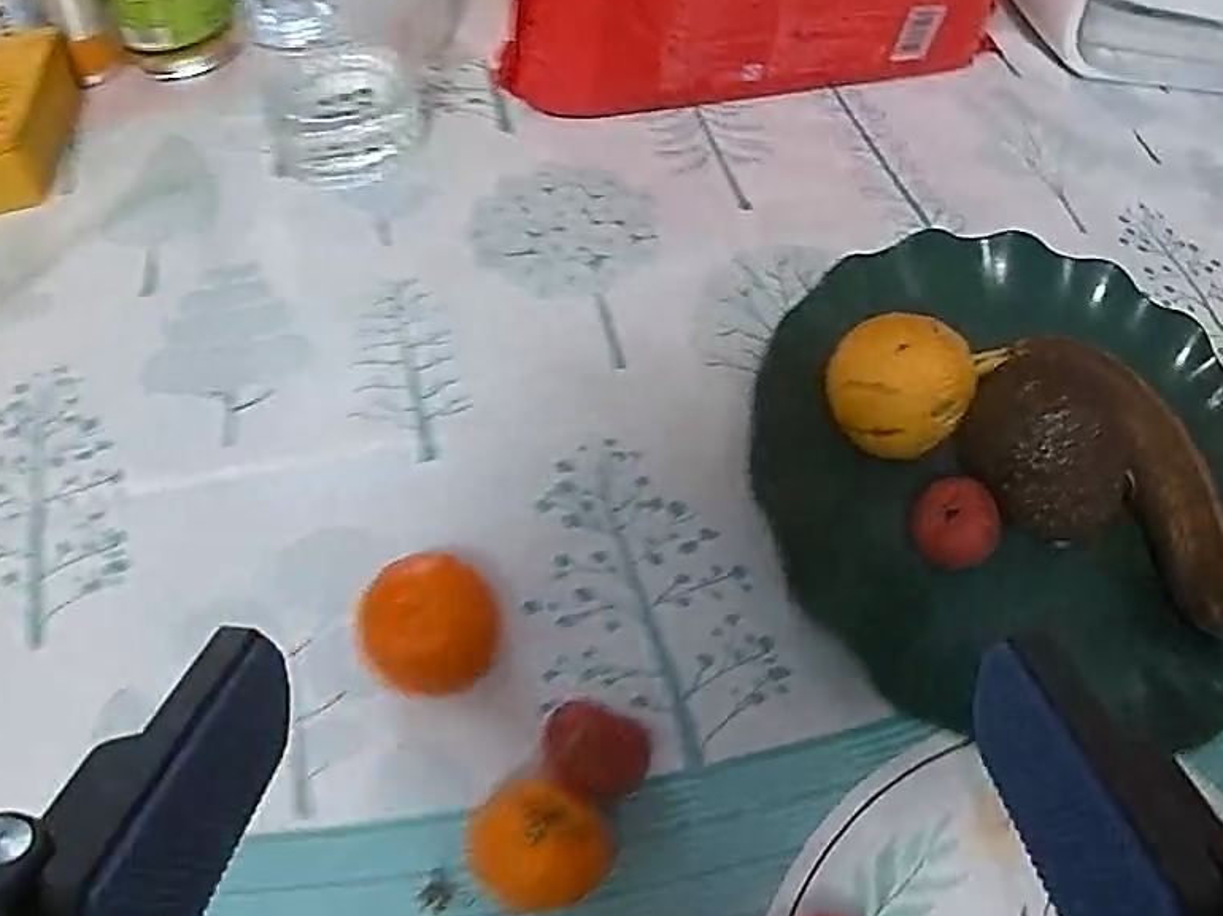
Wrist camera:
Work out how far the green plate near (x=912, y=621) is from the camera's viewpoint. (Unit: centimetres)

Approx. 32.2 centimetres.

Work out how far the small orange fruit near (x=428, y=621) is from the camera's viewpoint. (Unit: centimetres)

Approx. 28.9 centimetres.

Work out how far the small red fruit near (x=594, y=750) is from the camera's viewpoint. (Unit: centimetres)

Approx. 27.4 centimetres.

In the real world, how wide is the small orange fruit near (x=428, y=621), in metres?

Approx. 0.045 metres.

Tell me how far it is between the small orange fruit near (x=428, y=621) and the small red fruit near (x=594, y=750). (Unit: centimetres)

Approx. 6.4 centimetres.

